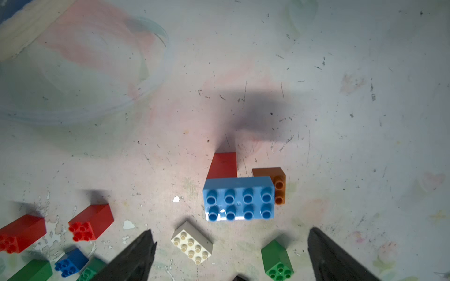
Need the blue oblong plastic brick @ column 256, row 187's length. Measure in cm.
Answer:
6 centimeters.
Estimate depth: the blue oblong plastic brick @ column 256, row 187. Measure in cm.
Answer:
14 centimeters.
